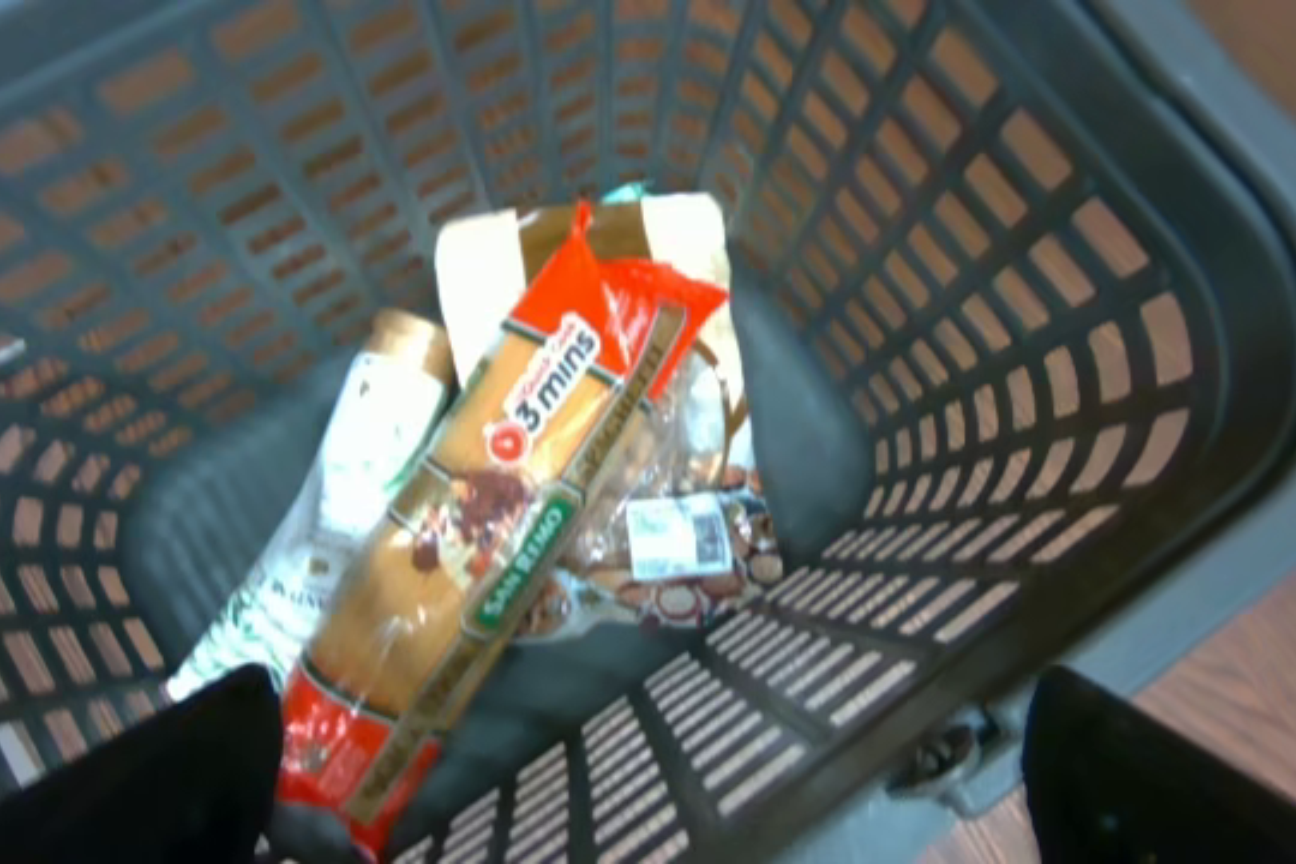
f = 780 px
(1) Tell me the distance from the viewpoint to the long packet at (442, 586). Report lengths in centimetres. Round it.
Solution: 34 centimetres
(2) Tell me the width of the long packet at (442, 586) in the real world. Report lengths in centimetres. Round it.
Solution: 8 centimetres
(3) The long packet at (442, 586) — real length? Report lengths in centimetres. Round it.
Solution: 28 centimetres
